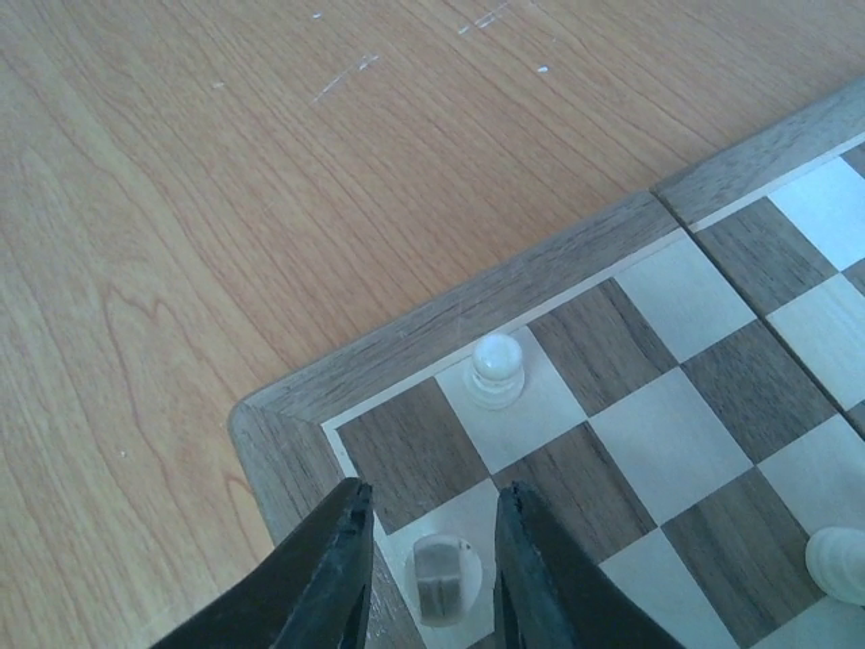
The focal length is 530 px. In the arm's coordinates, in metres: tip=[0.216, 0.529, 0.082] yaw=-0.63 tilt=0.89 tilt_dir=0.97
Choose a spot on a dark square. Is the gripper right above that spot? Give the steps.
Dark square: pixel (410, 446)
Spot straight below the gripper: (448, 515)
Offset right in the picture ≈ -0.010 m
Offset up in the picture ≈ 0.017 m
Picture right, in the arm's axes = (cos(yaw), sin(yaw)) = (cos(-0.63), sin(-0.63)) = (0.808, -0.589)
Picture up, in the arm's axes = (-sin(yaw), cos(yaw)) = (0.589, 0.808)
Move = offset right × picture right + offset up × picture up = -0.010 × (0.808, -0.589) + 0.017 × (0.589, 0.808) = (0.002, 0.020) m
Goal = tip + move = (0.216, 0.529) + (0.002, 0.020) = (0.218, 0.549) m
Distance to move = √(0.002² + 0.020²) = 0.02010 m
Lined up (within 0.02 m)? 0.02010 ≥ 0.02, so no
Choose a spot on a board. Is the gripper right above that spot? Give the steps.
Board: pixel (685, 422)
Spot straight below the gripper: (448, 515)
Offset right in the picture ≈ 0.063 m
Offset up in the picture ≈ 0.022 m
Picture right, in the arm's axes = (cos(yaw), sin(yaw)) = (cos(-0.63), sin(-0.63)) = (0.808, -0.589)
Picture up, in the arm's axes = (-sin(yaw), cos(yaw)) = (0.589, 0.808)
Move = offset right × picture right + offset up × picture up = 0.063 × (0.808, -0.589) + 0.022 × (0.589, 0.808) = (0.064, -0.019) m
Goal = tip + move = (0.216, 0.529) + (0.064, -0.019) = (0.280, 0.510) m
Distance to move = √(0.064² + (-0.019)²) = 0.067 m
Lined up (within 0.02 m)? 0.067 ≥ 0.02, so no
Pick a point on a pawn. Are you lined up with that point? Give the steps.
Pawn: pixel (835, 548)
Spot straight below the gripper: (448, 515)
Offset right in the picture ≈ 0.089 m
Offset up in the picture ≈ -0.008 m
Picture right, in the arm's axes = (cos(yaw), sin(yaw)) = (cos(-0.63), sin(-0.63)) = (0.808, -0.589)
Picture up, in the arm's axes = (-sin(yaw), cos(yaw)) = (0.589, 0.808)
Move = offset right × picture right + offset up × picture up = 0.089 × (0.808, -0.589) + (-0.008) × (0.589, 0.808) = (0.067, -0.059) m
Goal = tip + move = (0.216, 0.529) + (0.067, -0.059) = (0.283, 0.470) m
Distance to move = √(0.067² + (-0.059)²) = 0.089 m
Lined up (within 0.02 m)? 0.089 ≥ 0.02, so no
